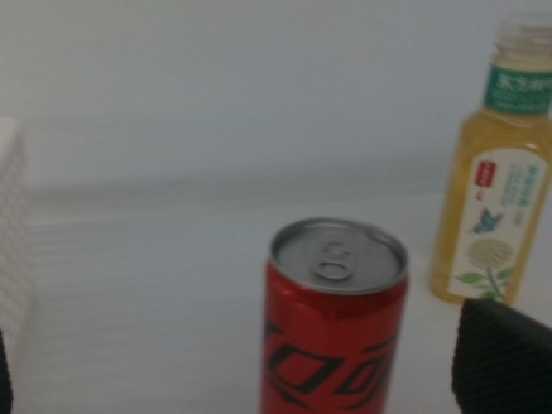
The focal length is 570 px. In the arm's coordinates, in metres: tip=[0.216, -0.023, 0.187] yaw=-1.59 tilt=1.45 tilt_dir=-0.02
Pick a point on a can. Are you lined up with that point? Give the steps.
Can: pixel (334, 330)
Spot straight below the gripper: below the image
Offset right in the image ≈ 0.042 m
Offset up in the image ≈ 0.073 m
Image right, in the arm's axes = (cos(yaw), sin(yaw)) = (cos(-1.59), sin(-1.59)) = (-0.019, -1.000)
Image up, in the arm's axes = (-sin(yaw), cos(yaw)) = (1.000, -0.019)
Move = offset right · image right + offset up · image up = 0.042 · (-0.019, -1.000) + 0.073 · (1.000, -0.019) = (0.072, -0.043) m
Target = tip + move = (0.216, -0.023) + (0.072, -0.043) = (0.288, -0.066) m
Distance to move = √(0.072² + (-0.043)²) = 0.084 m
Lined up (within 0.02 m)? 0.084 ≥ 0.02, so no
